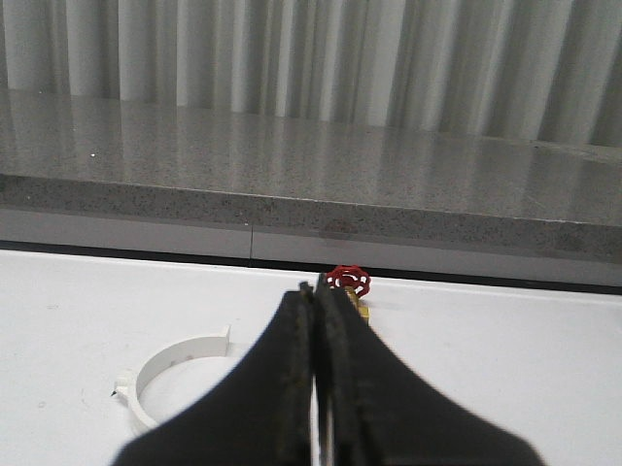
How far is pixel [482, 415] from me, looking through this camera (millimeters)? 392 millimeters or so.
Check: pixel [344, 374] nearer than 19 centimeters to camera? Yes
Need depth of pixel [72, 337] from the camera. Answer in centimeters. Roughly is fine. It's about 44 centimeters away.
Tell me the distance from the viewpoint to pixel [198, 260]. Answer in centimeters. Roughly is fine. 60 centimeters from the camera.
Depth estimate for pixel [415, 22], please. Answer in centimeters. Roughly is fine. About 107 centimeters from the camera.
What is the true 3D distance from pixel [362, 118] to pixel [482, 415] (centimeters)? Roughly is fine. That's roughly 85 centimeters.
